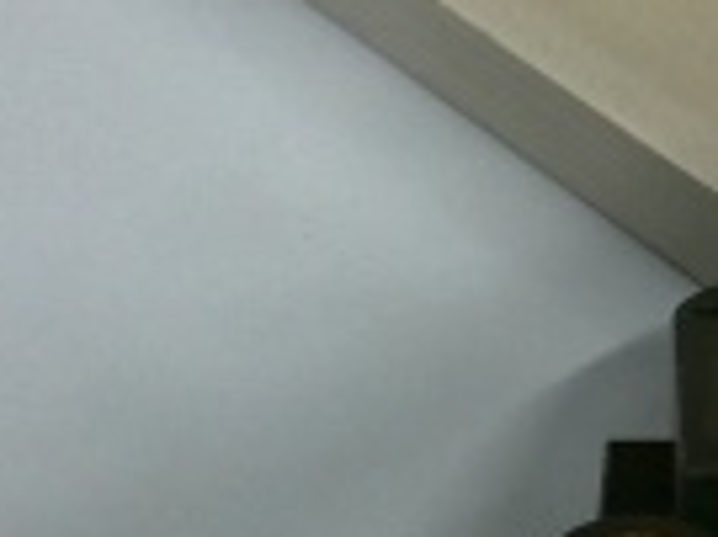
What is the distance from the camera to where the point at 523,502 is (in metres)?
0.11

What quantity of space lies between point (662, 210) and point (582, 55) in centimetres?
1.9

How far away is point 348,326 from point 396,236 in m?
0.01

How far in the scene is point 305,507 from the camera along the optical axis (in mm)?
123

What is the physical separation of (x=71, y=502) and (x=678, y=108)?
7.4cm

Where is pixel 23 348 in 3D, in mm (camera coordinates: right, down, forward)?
(-34, 9, 136)

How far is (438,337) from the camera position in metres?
0.12

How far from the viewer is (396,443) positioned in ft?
0.41

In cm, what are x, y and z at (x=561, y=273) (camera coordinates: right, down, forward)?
(2.2, 0.0, 12.4)

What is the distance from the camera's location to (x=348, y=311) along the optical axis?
0.432ft

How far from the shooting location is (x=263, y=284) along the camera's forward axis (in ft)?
0.45

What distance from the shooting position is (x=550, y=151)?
5.17 inches

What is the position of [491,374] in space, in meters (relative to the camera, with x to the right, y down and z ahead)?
(0.013, 0.011, 0.115)

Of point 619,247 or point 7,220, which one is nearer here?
point 619,247

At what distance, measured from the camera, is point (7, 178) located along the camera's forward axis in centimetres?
14.8

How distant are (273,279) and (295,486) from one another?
2.5 cm

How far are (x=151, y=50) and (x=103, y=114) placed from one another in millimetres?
11

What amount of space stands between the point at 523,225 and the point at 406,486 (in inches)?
1.22

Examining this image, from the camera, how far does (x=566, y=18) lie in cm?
13.0
